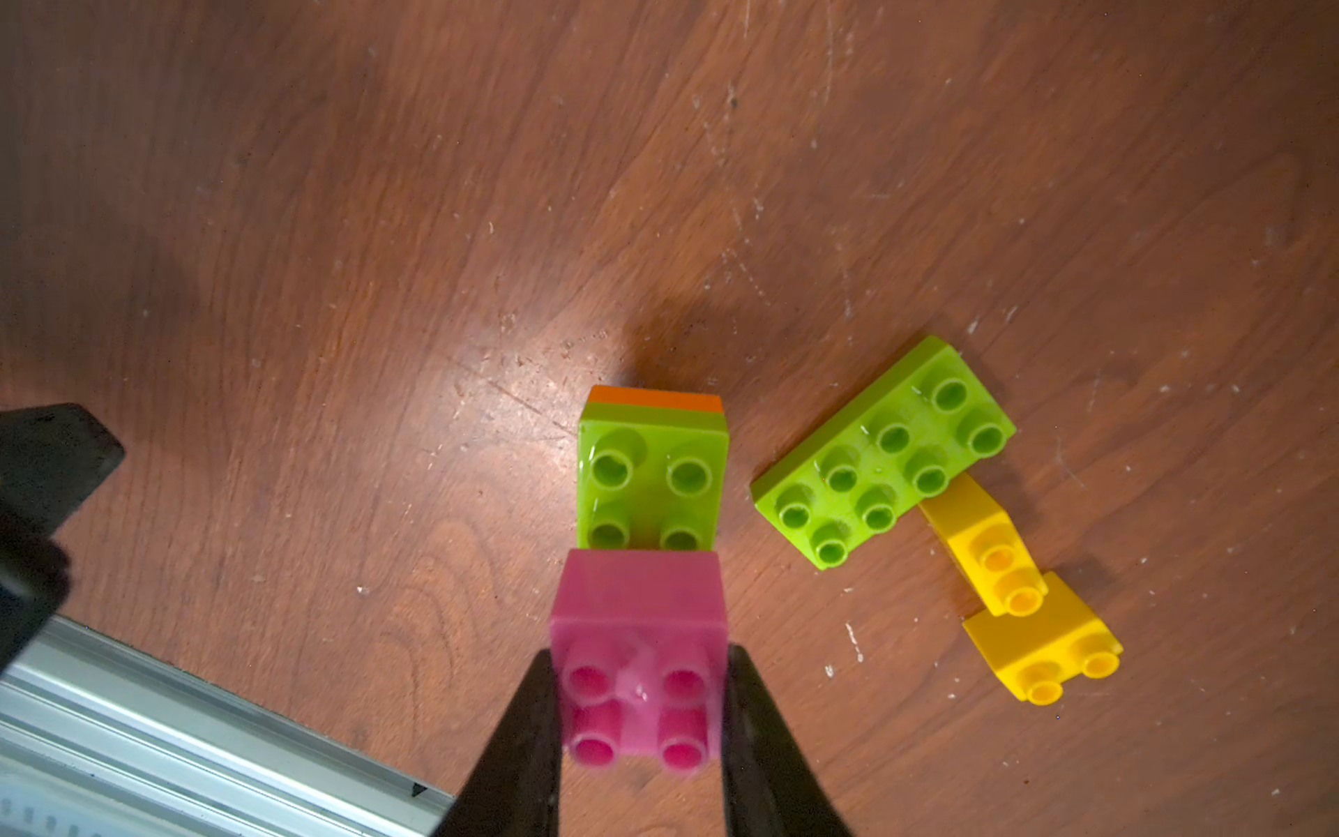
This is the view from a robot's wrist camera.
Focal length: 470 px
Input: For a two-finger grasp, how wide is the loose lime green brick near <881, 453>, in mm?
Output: 34 mm
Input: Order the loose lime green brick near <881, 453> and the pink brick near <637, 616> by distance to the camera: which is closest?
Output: The pink brick
